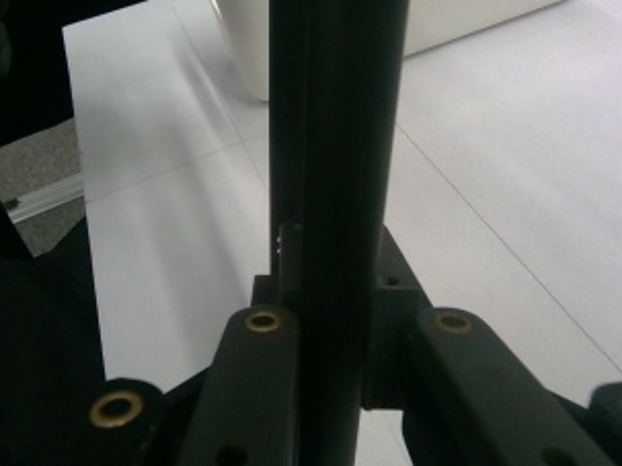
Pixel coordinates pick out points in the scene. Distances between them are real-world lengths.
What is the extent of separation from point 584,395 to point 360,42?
0.593 ft

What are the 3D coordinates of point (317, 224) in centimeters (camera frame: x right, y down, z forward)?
(0.1, -0.1, 6.8)

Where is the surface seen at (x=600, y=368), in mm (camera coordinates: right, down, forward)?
(116, 54, 184)

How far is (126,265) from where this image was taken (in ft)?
0.799

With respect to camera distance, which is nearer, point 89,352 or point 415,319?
point 415,319

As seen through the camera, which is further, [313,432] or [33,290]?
[33,290]

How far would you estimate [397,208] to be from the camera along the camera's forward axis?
0.245m

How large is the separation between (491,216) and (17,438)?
0.254m

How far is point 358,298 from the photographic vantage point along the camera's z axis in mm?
72

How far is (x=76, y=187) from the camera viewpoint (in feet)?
4.323

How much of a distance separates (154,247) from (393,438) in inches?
6.24

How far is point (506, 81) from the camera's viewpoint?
29.6 centimetres

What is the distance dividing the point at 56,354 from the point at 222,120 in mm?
180

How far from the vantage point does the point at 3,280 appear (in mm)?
253

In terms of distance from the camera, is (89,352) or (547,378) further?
(89,352)

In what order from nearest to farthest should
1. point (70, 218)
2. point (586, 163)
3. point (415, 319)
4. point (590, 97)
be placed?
point (415, 319) < point (586, 163) < point (590, 97) < point (70, 218)

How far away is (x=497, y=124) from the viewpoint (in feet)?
0.898

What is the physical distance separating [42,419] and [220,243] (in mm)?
123

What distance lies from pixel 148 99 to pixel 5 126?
4.104 feet

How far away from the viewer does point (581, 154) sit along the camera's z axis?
25.1cm

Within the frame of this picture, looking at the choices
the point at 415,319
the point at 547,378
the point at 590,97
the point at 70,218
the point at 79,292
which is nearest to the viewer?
the point at 415,319

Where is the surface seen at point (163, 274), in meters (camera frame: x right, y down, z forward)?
(-0.080, 0.022, 0.238)

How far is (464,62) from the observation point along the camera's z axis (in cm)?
31.2
